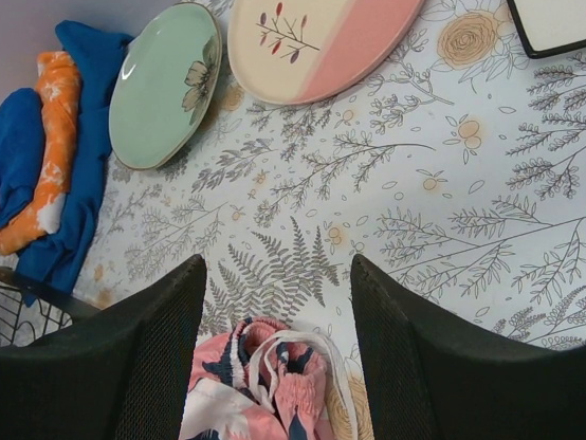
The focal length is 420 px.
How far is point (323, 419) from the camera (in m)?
0.270
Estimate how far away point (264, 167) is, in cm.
37.1
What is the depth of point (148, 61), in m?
0.509
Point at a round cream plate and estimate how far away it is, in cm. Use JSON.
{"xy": [318, 18], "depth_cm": 35.7}
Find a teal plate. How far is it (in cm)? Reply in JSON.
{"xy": [164, 90], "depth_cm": 48.2}
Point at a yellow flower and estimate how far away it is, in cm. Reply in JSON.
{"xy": [467, 41], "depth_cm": 27.9}
